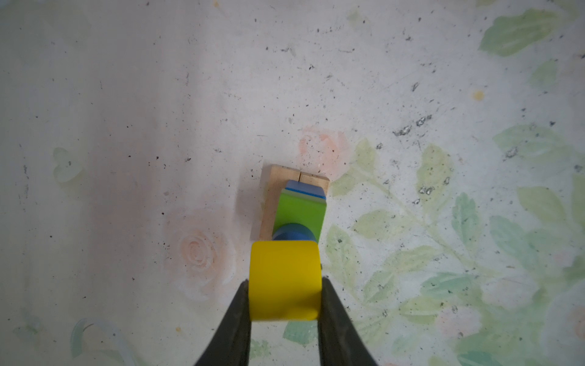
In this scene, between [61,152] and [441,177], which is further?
[61,152]

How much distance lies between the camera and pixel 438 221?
0.18 meters

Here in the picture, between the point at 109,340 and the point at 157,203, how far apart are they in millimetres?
167

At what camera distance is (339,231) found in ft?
0.62

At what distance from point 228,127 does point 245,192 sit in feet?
0.19

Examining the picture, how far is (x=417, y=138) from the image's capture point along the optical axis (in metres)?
0.17

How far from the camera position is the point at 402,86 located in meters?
0.17

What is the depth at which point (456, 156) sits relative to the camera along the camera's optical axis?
0.17m

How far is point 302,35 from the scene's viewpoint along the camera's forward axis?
16.9 centimetres

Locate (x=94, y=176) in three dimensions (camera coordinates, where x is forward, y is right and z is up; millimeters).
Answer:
(206, -191, -1)

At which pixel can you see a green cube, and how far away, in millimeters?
(301, 209), 128 millimeters

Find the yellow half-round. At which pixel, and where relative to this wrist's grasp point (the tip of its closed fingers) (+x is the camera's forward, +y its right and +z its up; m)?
(285, 269), offset (-0.010, 0.001, 0.015)

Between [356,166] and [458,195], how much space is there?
0.09 metres

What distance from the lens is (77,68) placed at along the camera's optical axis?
19.2 cm

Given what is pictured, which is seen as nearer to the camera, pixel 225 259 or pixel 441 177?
pixel 441 177

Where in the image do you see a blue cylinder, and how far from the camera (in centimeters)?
(292, 232), 11.8 centimeters

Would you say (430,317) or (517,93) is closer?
(517,93)

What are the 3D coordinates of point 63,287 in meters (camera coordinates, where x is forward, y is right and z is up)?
(0.228, -0.246, -0.116)

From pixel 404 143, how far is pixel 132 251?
280 mm

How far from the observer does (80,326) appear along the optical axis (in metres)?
0.23
